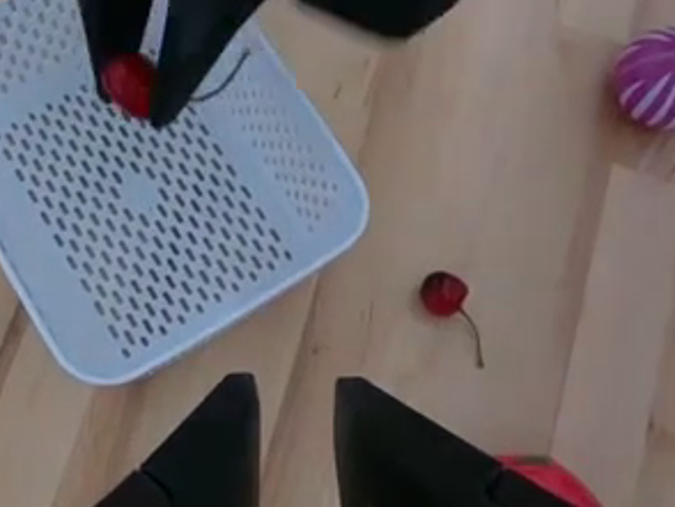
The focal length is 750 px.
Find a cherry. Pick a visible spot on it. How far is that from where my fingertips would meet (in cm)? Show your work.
Where the fingertips would meet: at (296, 420), depth ≈ 11.0 cm
Cherry: at (127, 74), depth ≈ 27.0 cm
Forward = object depth - fingertip depth = 27.0 - 11.0 = 16.0 cm
Right of the fingertips ≈ -4.7 cm
Down from the fingertips ≈ -9.7 cm
Distance = sqrt(forward^2 + right^2 + down^2) = sqrt(16.0^2 + (-4.7)^2 + (-9.7)^2) = 19.3 cm
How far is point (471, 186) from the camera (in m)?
0.409
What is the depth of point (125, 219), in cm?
39.4
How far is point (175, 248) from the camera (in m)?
0.393
